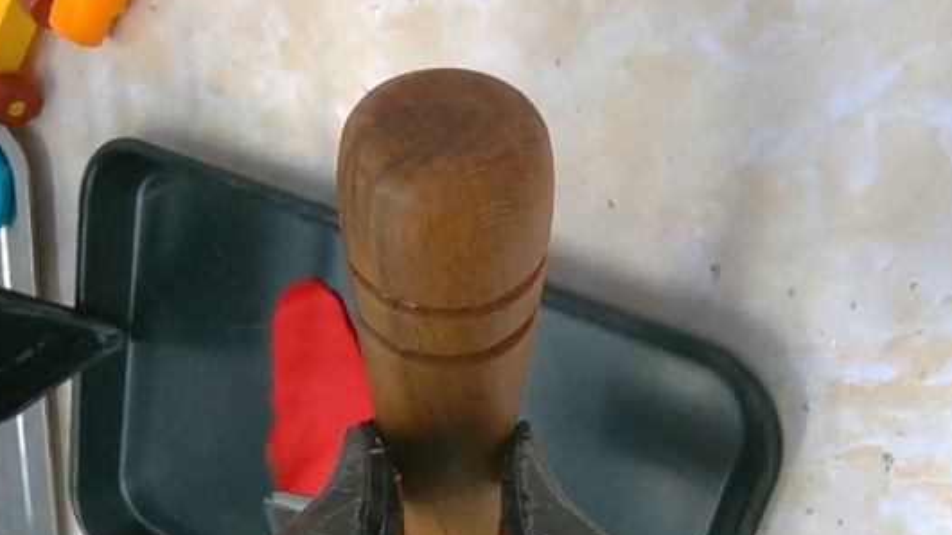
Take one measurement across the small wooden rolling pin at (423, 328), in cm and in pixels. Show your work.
Physical size ≈ 2.5 cm
Edge pixels: (360, 328), (534, 328)
Size in pixels = 534 − 360 = 174 px
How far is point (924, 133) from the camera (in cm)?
23.2
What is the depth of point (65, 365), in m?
0.391
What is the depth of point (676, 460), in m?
0.290
